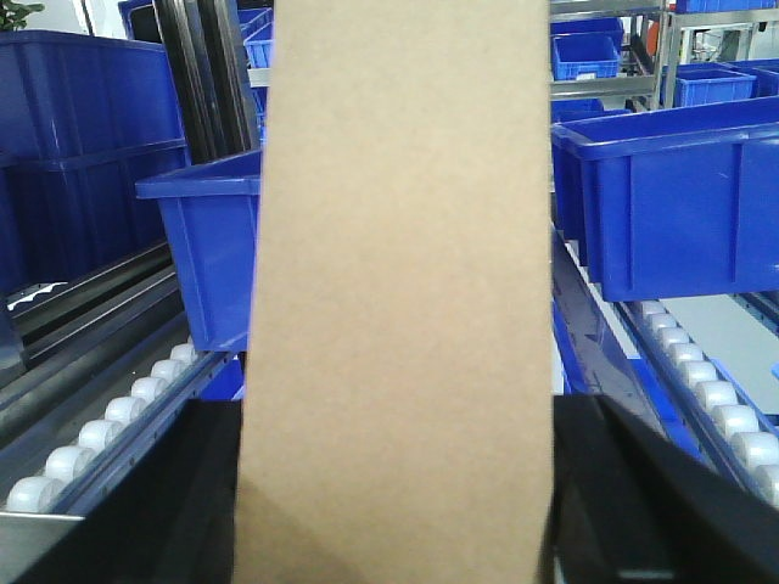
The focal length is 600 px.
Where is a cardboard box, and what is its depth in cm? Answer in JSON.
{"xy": [396, 280], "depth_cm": 9.0}
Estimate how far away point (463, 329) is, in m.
0.09
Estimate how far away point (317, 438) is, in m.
0.09
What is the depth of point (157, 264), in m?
0.86
